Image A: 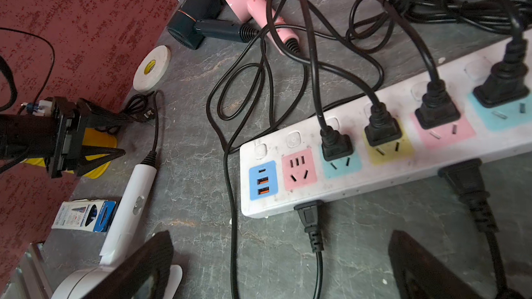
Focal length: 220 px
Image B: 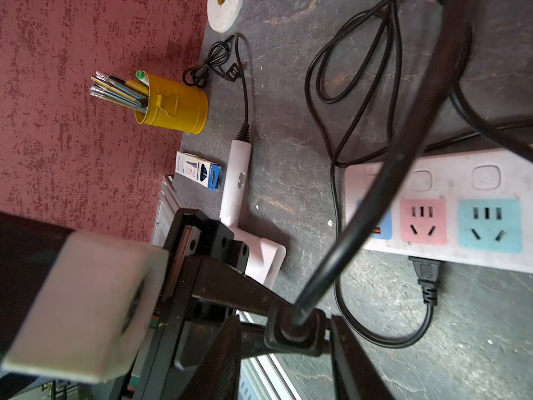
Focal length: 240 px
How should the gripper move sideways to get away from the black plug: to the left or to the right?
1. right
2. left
2
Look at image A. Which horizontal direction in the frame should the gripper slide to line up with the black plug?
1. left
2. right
2
